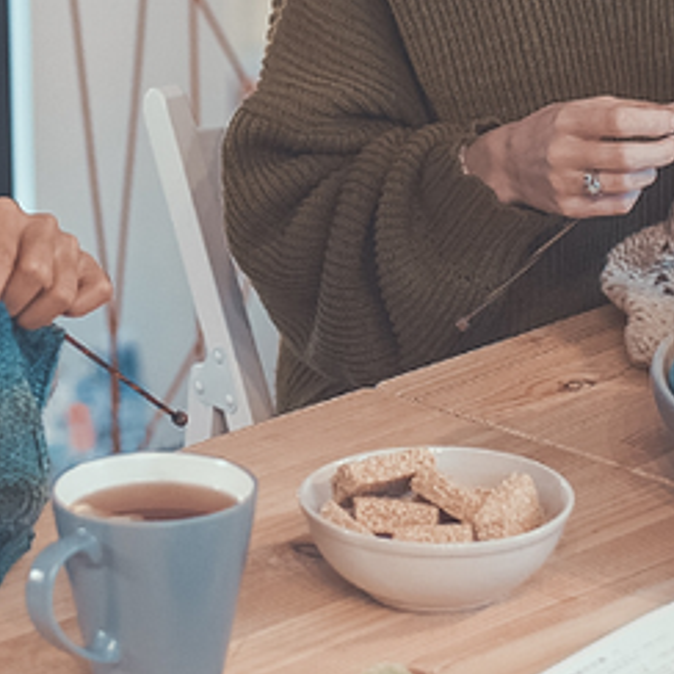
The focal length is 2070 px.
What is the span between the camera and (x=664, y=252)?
53.3 inches

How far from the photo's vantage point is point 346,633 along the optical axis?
0.98 metres

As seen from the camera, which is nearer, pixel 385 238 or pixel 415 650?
pixel 415 650

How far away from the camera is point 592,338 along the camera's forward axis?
1355mm

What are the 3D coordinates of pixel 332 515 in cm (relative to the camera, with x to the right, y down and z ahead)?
(0, 9, 101)

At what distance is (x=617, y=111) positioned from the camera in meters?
1.31

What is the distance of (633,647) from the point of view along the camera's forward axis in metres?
0.92

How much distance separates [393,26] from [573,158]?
1.04ft

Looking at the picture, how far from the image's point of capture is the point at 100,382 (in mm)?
4349

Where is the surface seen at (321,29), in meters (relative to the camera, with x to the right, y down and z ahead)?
(-0.01, -0.24, 1.57)

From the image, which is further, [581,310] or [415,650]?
[581,310]

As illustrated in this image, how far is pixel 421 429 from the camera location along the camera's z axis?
121 centimetres

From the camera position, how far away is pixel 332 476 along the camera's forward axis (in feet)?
3.44

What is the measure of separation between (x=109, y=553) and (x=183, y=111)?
0.74 metres

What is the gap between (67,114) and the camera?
4.15m

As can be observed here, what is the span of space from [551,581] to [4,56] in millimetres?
1222

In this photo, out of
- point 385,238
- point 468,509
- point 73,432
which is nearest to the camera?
point 468,509

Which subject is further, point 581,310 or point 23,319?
point 581,310

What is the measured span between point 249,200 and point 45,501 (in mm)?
506

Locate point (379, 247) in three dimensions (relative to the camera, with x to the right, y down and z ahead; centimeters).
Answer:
(3, -7, 150)

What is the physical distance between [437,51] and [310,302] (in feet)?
0.71

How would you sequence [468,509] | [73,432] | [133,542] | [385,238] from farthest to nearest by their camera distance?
[73,432], [385,238], [468,509], [133,542]

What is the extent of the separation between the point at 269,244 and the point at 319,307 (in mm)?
65
